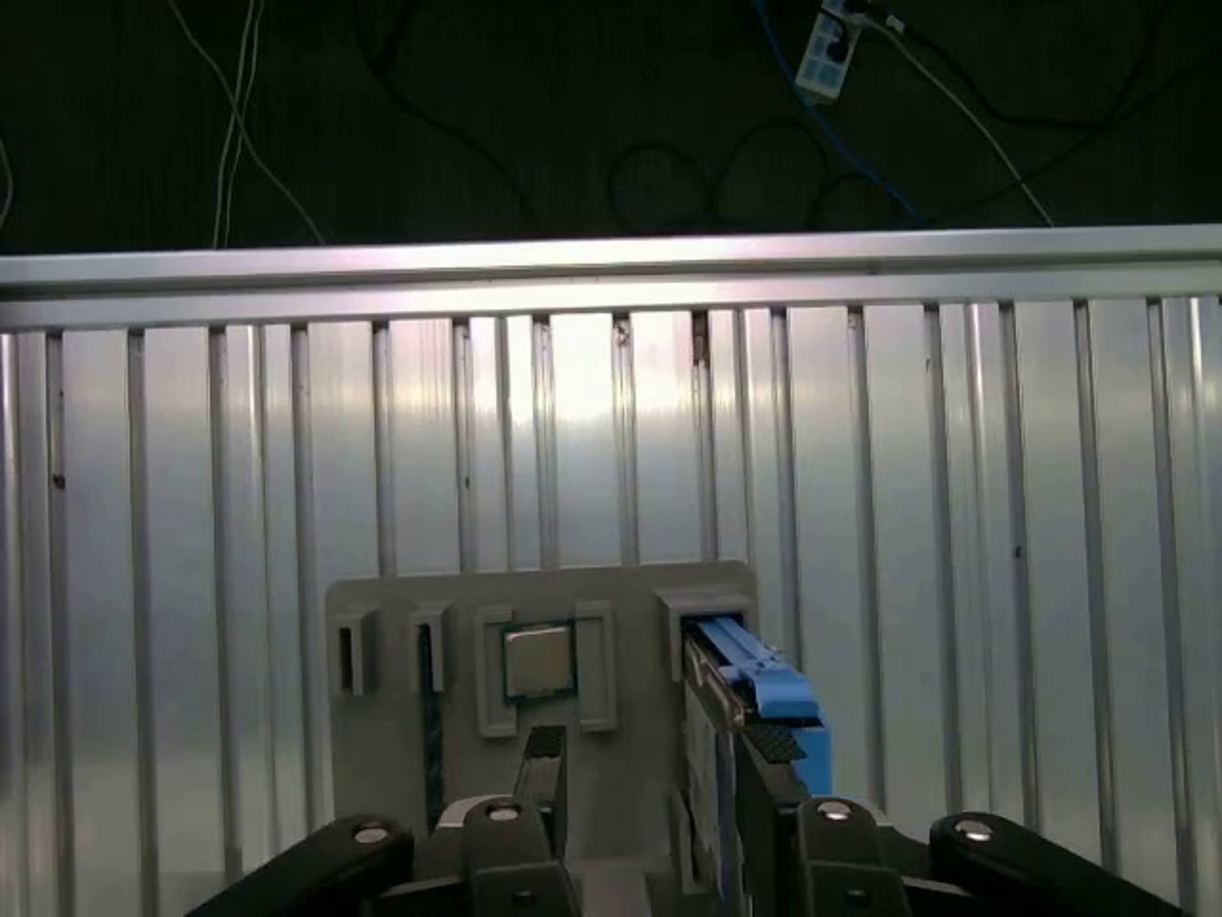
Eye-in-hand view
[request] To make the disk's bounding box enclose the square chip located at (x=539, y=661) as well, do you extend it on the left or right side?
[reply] left
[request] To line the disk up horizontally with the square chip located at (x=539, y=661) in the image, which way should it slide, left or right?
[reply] left
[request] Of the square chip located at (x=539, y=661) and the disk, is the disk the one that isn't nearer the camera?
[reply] no
